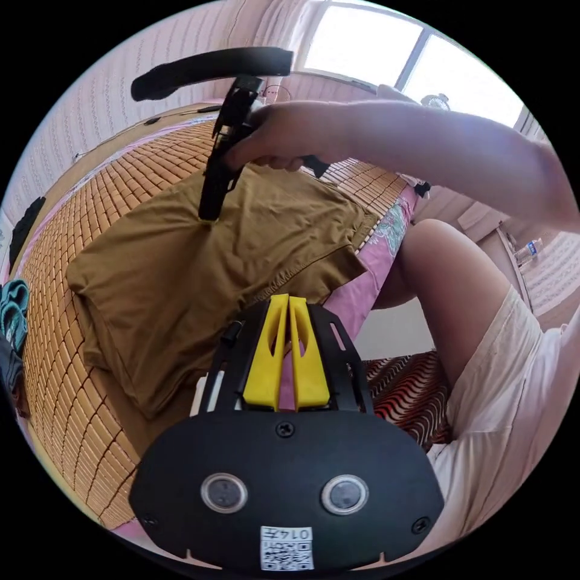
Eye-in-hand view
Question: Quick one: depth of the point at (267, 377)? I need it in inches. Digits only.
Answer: 2.6

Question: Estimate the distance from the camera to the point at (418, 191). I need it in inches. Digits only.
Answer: 17.8

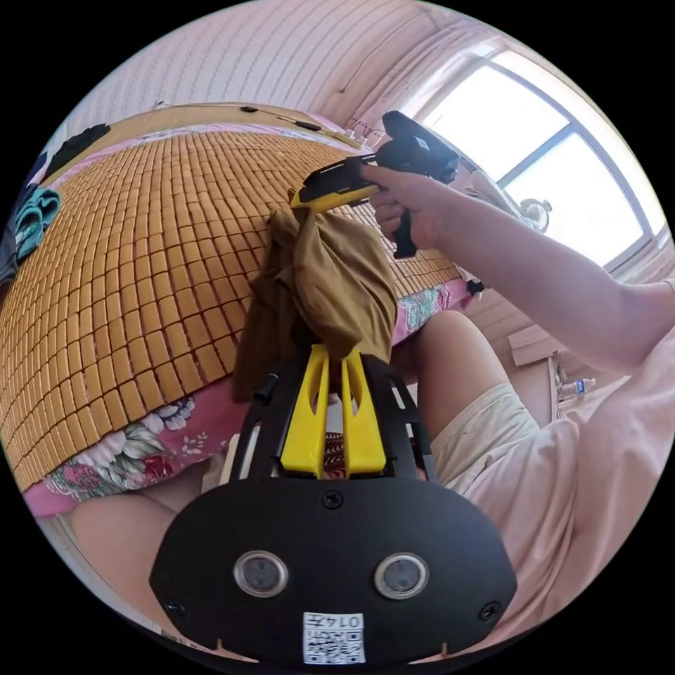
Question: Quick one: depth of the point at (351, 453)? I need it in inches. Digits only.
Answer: 2.5

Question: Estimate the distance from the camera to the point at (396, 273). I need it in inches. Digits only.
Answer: 14.8

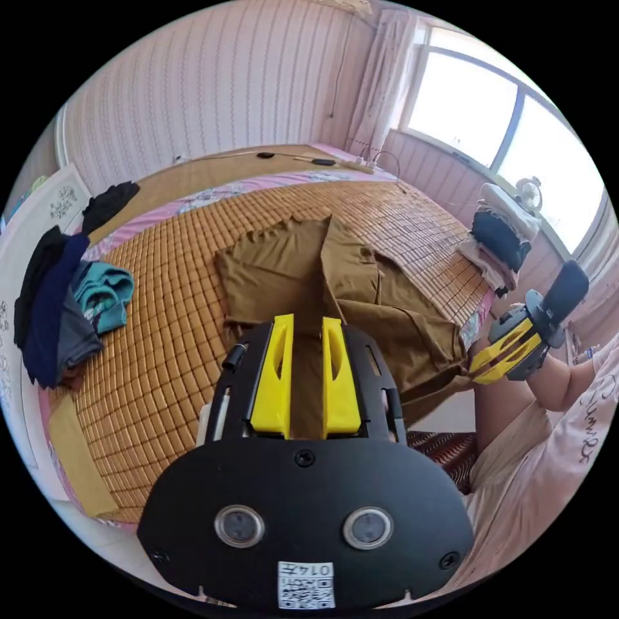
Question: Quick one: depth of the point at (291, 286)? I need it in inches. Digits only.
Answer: 14.9

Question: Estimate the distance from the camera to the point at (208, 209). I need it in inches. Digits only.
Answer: 20.4

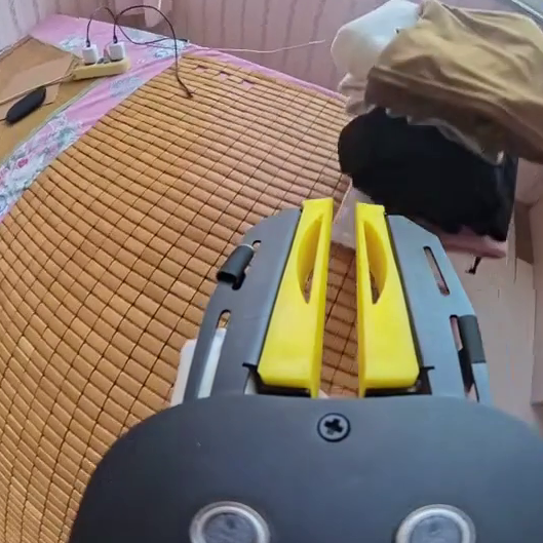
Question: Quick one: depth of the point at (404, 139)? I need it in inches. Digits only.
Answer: 11.0

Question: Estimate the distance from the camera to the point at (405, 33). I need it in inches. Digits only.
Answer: 7.7

